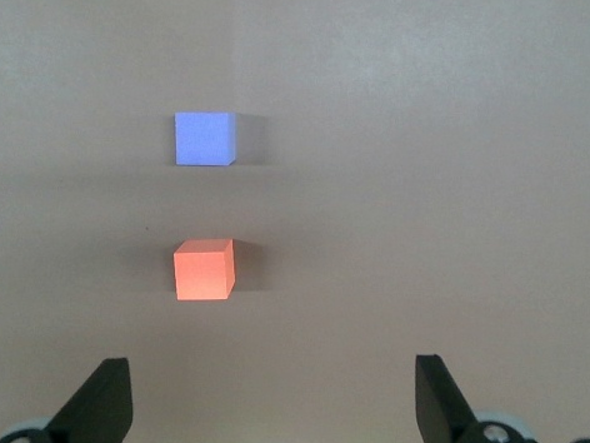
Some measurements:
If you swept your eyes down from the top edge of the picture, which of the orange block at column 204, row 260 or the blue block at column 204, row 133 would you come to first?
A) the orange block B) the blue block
B
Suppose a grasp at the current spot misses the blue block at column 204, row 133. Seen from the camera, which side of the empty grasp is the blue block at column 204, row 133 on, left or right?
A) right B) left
B
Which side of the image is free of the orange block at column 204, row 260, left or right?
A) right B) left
A
